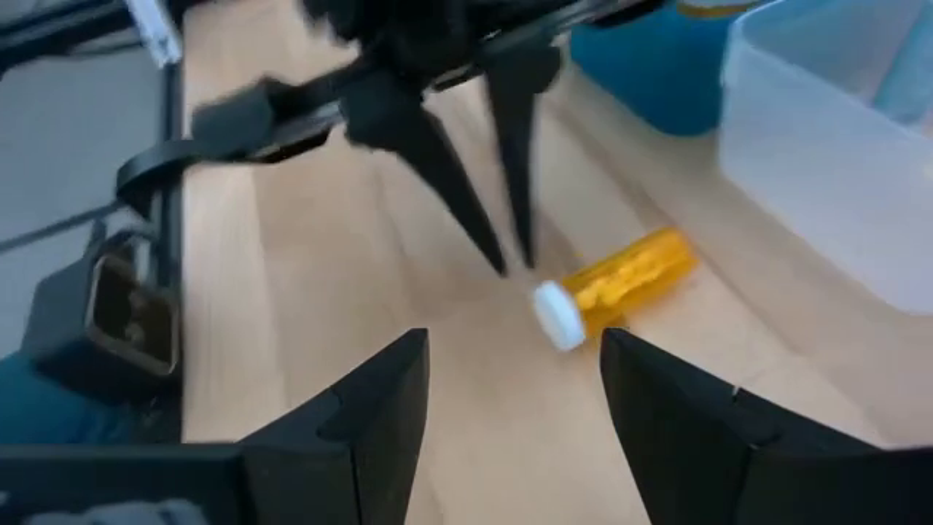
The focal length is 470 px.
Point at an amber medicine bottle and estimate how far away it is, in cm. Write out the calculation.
Position in the image: (620, 285)
Edge pixels: (540, 324), (692, 249)
Span in pixels = √((692 - 540)² + (324 - 249)²) = 169 px
True span ≈ 6.9 cm
Depth = focal length × true span / span in pixels = 470 × 6.9 / 169 = 19.2 cm
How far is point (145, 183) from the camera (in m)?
0.30
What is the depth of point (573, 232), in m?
0.22
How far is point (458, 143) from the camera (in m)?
0.28
